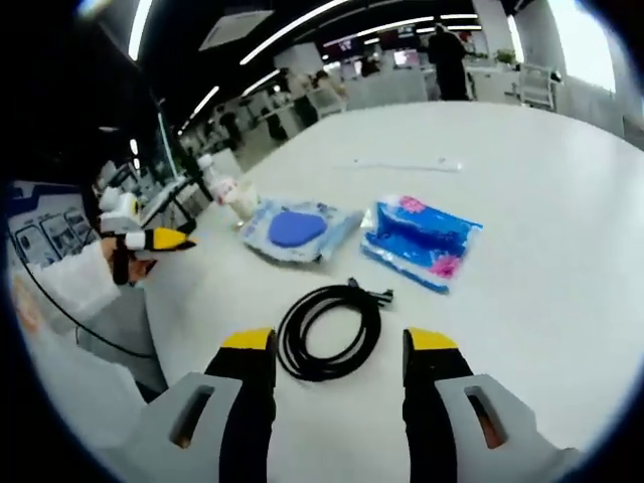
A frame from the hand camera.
Q1. Quick one: the surface at x=302, y=94 or the surface at x=310, y=188, which is farther out from the camera? Use a full sentence.
A1. Of the two, the surface at x=310, y=188 and the surface at x=302, y=94, the farther is the surface at x=302, y=94.

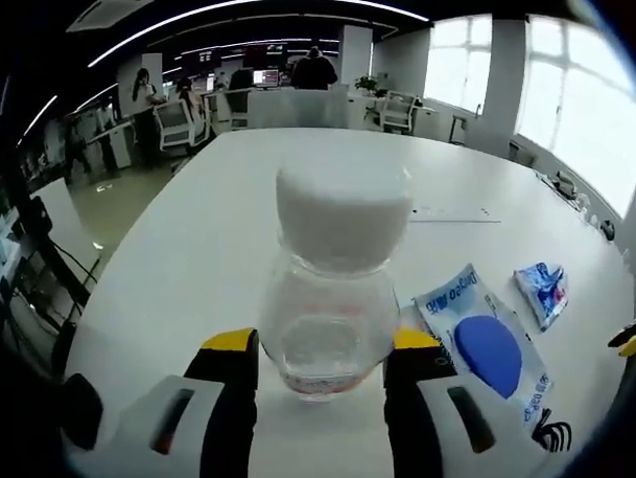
Q2. Quick one: the table @ x=188, y=256 or the surface at x=357, y=139, which is farther out from the camera? Use a full sentence.
A2. Of the two, the surface at x=357, y=139 and the table @ x=188, y=256, the farther is the surface at x=357, y=139.

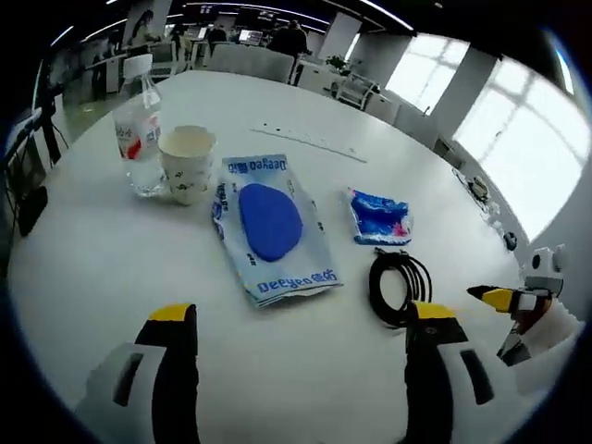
Q3. Quick one: the flat Deeyeo wipes pack @ x=273, y=227 or the thin pale strip @ x=323, y=147, which is farther out from the camera? Use a full sentence.
A3. Of the two, the thin pale strip @ x=323, y=147 and the flat Deeyeo wipes pack @ x=273, y=227, the farther is the thin pale strip.

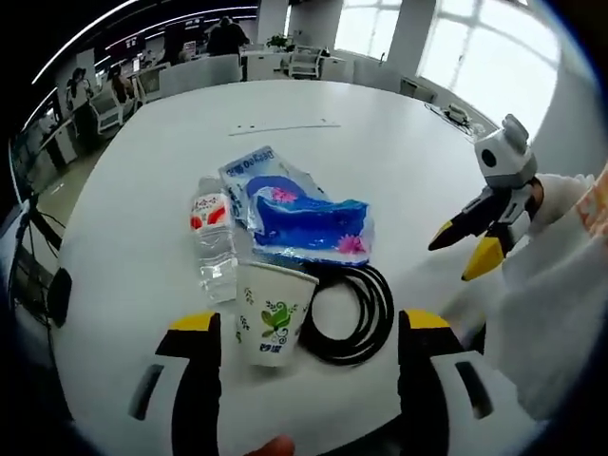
Q4. Quick one: the paper cup @ x=274, y=323 or the surface at x=372, y=319, which is farther out from the camera? Use a full sentence.
A4. Of the two, the surface at x=372, y=319 and the paper cup @ x=274, y=323, the farther is the surface at x=372, y=319.

